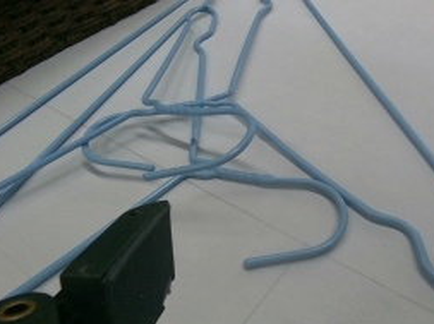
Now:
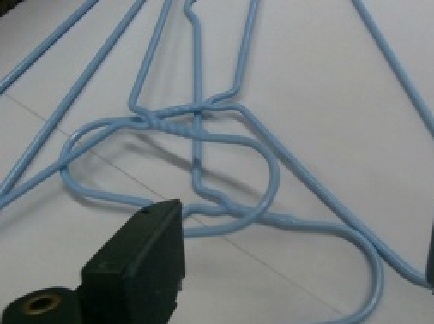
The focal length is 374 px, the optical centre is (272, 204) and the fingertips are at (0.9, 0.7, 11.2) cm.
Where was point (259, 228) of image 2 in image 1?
[242, 187]
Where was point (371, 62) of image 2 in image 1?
[343, 73]
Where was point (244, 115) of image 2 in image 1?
[236, 109]
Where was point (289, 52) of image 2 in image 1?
[276, 68]
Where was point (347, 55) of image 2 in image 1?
[324, 69]
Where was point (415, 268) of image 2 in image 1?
[378, 212]
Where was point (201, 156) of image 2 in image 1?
[198, 138]
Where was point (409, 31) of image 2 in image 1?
[375, 52]
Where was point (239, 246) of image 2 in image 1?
[224, 199]
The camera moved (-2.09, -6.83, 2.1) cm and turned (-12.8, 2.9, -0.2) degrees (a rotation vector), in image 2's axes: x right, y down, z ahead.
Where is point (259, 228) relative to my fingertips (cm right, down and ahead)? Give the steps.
In image 1: (242, 187)
Lens distortion: small
With the camera's turn undone = (242, 187) rotated by (12.8, -2.9, 0.2) degrees = (222, 100)
Shift in y = 100 - 228 = -128 px
Pixels from centre = 100 - 204 = -104 px
Depth = (focal length × move down - pixels from centre × move ahead) / shift = (374 × (-6.83) - (-104) × 2.1) / (-128) = (-2554.42 - (-218.4)) / (-128) = -2336.02 / (-128) = 18.3 cm
Right of the camera = (x - centre x) × depth / focal length = (259 - 272) × 18.3 / 374 = -0.6 cm
Down from the camera = (y - centre y) × depth / focal length = (228 - 204) × 18.3 / 374 = 1.2 cm
Offset = (right, down, depth) - fingertips = (-0.6, 1.2, 18.3) - (0.9, 0.7, 11.2) = (-1.5, 0.5, 7.1) cm
Between the fingers? no
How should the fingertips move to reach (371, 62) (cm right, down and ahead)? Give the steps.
In image 1: (343, 73)
Lens distortion: small
With the camera's turn undone = (343, 73) rotated by (12.8, -2.9, 0.2) degrees = (331, -29)
Shift in y = -29 - 62 = -91 px
Pixels from centre = -29 - 204 = -233 px
Depth = (focal length × move down - pixels from centre × move ahead) / shift = (374 × (-6.83) - (-233) × 2.1) / (-91) = (-2554.42 - (-489.3)) / (-91) = -2065.12 / (-91) = 22.7 cm
Right of the camera = (x - centre x) × depth / focal length = (371 - 272) × 22.7 / 374 = 6.0 cm
Down from the camera = (y - centre y) × depth / focal length = (62 - 204) × 22.7 / 374 = -8.6 cm
Offset = (right, down, depth) - fingertips = (6.0, -8.6, 22.7) - (0.9, 0.7, 11.2) = (5.1, -9.3, 11.5) cm
Between the fingers? no
